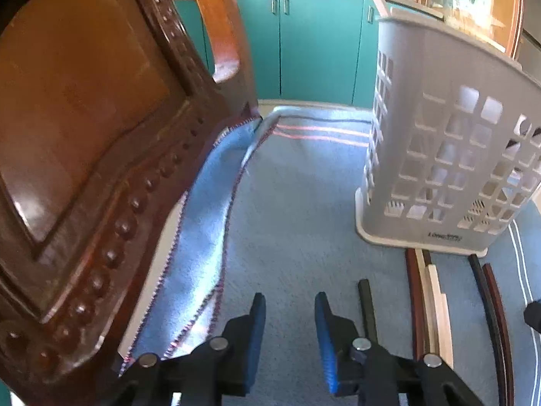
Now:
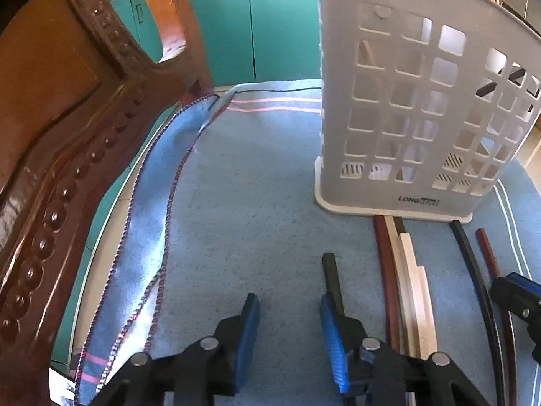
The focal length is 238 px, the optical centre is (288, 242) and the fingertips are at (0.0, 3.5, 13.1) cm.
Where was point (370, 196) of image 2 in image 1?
[404, 230]
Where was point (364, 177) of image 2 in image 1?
[402, 215]
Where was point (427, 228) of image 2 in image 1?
[450, 261]
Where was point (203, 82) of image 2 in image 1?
[251, 104]
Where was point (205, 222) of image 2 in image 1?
[260, 244]
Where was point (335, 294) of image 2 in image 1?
[368, 315]
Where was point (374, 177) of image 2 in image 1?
[410, 216]
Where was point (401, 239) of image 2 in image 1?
[428, 270]
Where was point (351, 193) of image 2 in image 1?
[388, 227]
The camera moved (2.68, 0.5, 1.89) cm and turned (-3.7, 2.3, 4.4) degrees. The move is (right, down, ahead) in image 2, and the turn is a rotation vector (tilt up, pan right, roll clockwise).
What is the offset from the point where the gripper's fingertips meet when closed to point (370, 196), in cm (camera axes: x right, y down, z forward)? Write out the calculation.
Match in image 1: (404, 230)
Lens distortion: too large to triangulate
Depth ≈ 15.2 cm
Right of the camera ≈ 5.6 cm
Down from the camera ≈ -3.1 cm
Offset = (right, down, depth) - fingertips = (5.6, -3.1, 15.2) - (0.0, 3.5, 13.1) = (5.6, -6.6, 2.1) cm
If I closed now, would that point be between the fingertips? no
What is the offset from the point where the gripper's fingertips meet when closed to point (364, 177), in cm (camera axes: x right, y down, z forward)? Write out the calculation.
Match in image 1: (402, 215)
Lens distortion: too large to triangulate
Depth ≈ 13.8 cm
Right of the camera ≈ 4.7 cm
Down from the camera ≈ -4.0 cm
Offset = (right, down, depth) - fingertips = (4.7, -4.0, 13.8) - (0.0, 3.5, 13.1) = (4.7, -7.5, 0.7) cm
If I closed now, would that point be between the fingertips? no
